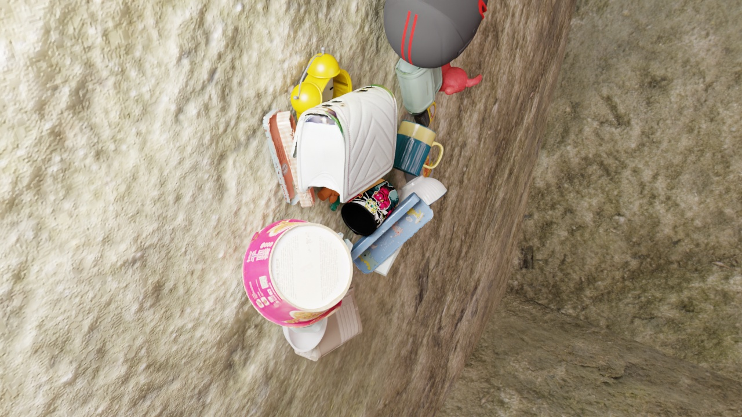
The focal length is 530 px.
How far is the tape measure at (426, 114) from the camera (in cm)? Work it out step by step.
Edges: (414, 120), (436, 105)
Actual span ≈ 6.3 cm
Span in pixels = √((436 − 414)² + (120 − 105)²) = 27 px
Depth = focal length × actual span ÷ span in pixels = 530 × 6.3 ÷ 27 = 123.7 cm
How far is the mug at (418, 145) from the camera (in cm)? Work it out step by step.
Edges: (415, 122), (415, 176)
Actual span ≈ 12.1 cm
Span in pixels = 176 − 122 = 54 px
Depth = focal length × actual span ÷ span in pixels = 530 × 12.1 ÷ 54 = 118.8 cm
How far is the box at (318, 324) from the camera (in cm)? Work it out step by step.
Edges: (348, 239), (301, 332)
Actual span ≈ 19.4 cm
Span in pixels = √((348 − 301)² + (332 − 239)²) = 104 px
Depth = focal length × actual span ÷ span in pixels = 530 × 19.4 ÷ 104 = 98.9 cm
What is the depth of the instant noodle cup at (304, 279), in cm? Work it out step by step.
Edges: (242, 273), (353, 273)
Actual span ≈ 17.5 cm
Span in pixels = 353 − 242 = 111 px
Depth = focal length × actual span ÷ span in pixels = 530 × 17.5 ÷ 111 = 83.6 cm
